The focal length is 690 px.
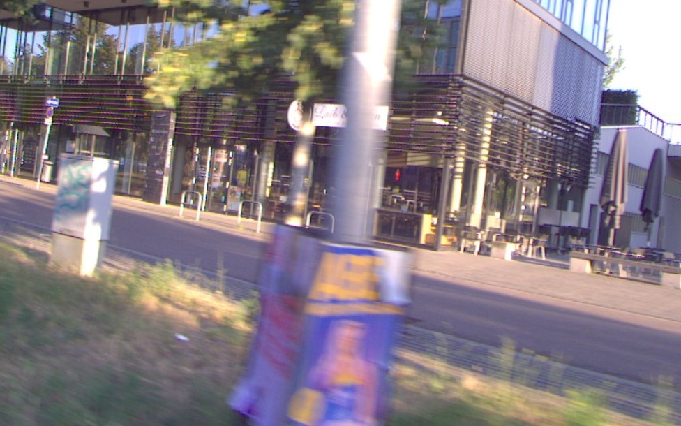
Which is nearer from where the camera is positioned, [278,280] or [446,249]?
[278,280]

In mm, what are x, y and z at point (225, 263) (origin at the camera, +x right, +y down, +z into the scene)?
(-2180, 934, 13353)

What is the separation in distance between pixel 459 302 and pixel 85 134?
922 inches

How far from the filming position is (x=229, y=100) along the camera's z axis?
6.10 m

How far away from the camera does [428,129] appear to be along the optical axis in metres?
23.7

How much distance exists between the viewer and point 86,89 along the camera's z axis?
32371 millimetres

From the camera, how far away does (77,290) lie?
23.9ft

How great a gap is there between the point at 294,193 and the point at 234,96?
38.2 inches

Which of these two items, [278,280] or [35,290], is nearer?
[278,280]

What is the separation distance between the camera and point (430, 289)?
1298 centimetres

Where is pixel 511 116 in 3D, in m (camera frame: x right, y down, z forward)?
(5.55, -2.99, 22.00)

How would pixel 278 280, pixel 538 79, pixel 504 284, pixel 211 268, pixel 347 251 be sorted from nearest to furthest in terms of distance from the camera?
pixel 347 251 < pixel 278 280 < pixel 211 268 < pixel 504 284 < pixel 538 79

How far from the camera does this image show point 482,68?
2090 cm

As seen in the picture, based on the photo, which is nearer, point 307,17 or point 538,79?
point 307,17

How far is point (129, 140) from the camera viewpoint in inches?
1198

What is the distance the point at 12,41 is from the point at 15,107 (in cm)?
363

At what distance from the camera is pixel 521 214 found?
79.6 feet

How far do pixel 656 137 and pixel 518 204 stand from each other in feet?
55.9

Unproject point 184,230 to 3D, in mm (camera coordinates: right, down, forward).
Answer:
(-4163, 449, 18738)

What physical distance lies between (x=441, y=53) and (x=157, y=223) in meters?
15.8

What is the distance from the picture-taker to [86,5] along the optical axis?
3043 centimetres

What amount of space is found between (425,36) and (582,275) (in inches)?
545

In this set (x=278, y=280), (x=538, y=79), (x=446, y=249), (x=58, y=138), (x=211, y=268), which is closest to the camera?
(x=278, y=280)
